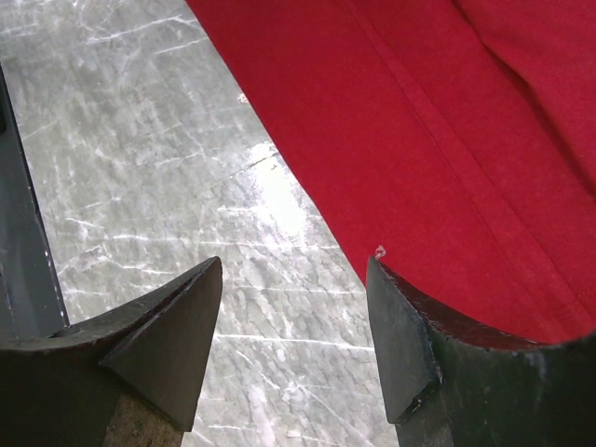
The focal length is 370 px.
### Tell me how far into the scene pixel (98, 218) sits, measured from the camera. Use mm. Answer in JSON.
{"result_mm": 354}

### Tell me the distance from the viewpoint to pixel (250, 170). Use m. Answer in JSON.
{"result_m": 0.305}

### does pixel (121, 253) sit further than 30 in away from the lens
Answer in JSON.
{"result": false}

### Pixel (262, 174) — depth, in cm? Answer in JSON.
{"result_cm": 30.2}

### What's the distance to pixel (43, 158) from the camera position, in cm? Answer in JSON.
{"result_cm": 38.0}

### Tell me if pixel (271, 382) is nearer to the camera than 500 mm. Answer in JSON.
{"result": true}

